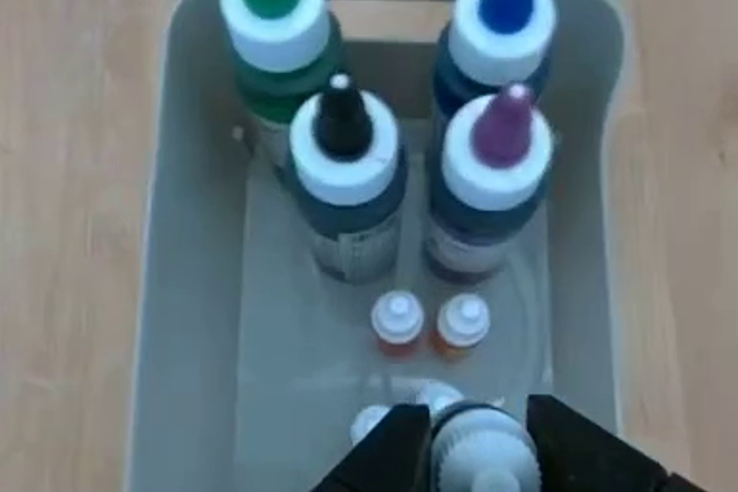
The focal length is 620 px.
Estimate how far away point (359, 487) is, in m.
0.07
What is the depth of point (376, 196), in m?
0.17
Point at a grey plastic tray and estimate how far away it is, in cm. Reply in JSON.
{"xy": [263, 368], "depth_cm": 24.2}
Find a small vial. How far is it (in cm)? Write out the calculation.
Pixel: (462, 320)
Opposite edges: (442, 306), (477, 341)
Span in the image = sqrt((477 - 442)^2 + (341 - 306)^2) = 49 px
Actual span: about 1.7 cm
Distance = focal length * actual span / span in the image = 620 * 1.7 / 49 = 21.5 cm
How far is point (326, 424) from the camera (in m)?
0.24
